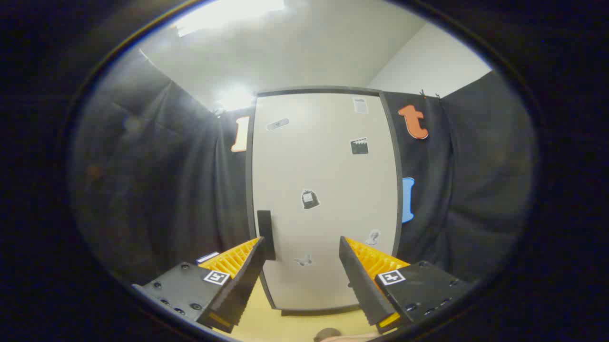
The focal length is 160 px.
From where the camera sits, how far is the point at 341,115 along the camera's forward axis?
0.38 meters

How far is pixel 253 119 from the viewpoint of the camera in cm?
37.8

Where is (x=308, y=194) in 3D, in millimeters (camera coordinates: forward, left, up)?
(348, 2, -43)

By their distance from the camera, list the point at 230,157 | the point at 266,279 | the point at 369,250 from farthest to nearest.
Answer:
the point at 230,157
the point at 266,279
the point at 369,250

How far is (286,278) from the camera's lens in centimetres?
31.8

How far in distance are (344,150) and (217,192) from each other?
103.4 cm

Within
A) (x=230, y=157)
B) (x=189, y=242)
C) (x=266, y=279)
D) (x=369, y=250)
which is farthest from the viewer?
(x=230, y=157)

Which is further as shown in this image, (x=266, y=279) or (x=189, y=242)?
(x=189, y=242)

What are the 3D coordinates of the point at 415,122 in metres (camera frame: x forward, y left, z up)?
(0.917, -0.811, 0.477)

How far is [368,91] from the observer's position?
38.4 centimetres

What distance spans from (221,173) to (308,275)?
3.404ft

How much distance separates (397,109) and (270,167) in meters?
1.15

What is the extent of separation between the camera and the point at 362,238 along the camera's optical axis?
0.33 metres

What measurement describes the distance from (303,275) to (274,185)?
276mm

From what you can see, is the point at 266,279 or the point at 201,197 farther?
the point at 201,197

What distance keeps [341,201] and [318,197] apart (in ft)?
0.18

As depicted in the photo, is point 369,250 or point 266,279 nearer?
point 369,250

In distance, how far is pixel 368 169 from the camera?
1.165 ft

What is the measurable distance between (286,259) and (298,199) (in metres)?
0.17

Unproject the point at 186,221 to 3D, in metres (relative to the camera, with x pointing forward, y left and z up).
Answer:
(0.766, 0.818, -0.338)

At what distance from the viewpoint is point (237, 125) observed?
117.9 cm

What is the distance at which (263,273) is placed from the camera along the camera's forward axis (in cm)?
31.6

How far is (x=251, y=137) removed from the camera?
0.37m
